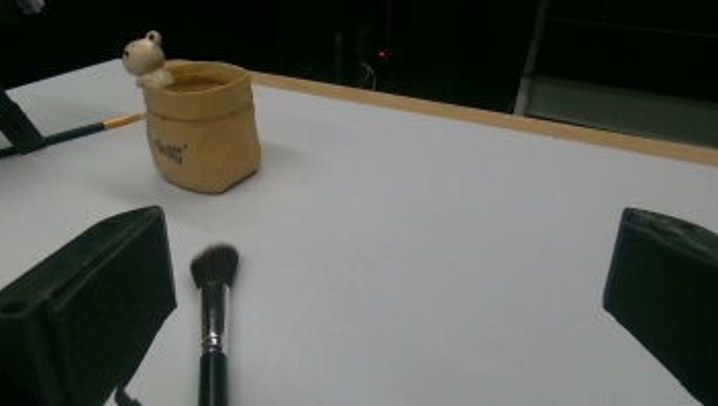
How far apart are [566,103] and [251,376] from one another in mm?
1620

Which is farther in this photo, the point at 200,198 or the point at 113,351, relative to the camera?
the point at 200,198

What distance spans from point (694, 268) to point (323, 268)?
20.1 centimetres

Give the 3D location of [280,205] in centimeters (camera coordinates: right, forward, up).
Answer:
(-5.6, 31.4, -0.2)

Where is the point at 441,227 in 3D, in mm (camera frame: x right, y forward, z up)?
(54, 289, -16)

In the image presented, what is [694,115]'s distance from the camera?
1378 millimetres

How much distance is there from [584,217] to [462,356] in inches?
6.06

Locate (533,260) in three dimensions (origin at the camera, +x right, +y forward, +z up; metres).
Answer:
(0.102, 0.261, -0.034)

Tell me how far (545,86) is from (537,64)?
83 millimetres

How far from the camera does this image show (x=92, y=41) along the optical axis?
3.950 ft

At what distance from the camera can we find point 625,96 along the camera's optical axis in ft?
4.777

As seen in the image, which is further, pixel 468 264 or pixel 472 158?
pixel 472 158

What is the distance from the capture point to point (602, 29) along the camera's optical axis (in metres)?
1.414

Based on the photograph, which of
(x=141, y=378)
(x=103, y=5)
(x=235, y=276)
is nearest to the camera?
(x=141, y=378)

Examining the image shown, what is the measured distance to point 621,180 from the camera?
34.2cm

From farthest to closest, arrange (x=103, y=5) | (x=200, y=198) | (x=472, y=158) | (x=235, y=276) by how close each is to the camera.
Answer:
1. (x=103, y=5)
2. (x=472, y=158)
3. (x=200, y=198)
4. (x=235, y=276)

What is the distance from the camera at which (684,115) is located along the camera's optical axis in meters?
1.391

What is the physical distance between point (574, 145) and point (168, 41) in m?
1.372

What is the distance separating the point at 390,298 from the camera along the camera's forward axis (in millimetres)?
235

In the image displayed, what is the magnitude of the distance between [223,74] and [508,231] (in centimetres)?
23.9

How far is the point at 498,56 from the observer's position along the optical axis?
1601 mm

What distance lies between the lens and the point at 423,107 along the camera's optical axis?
520mm
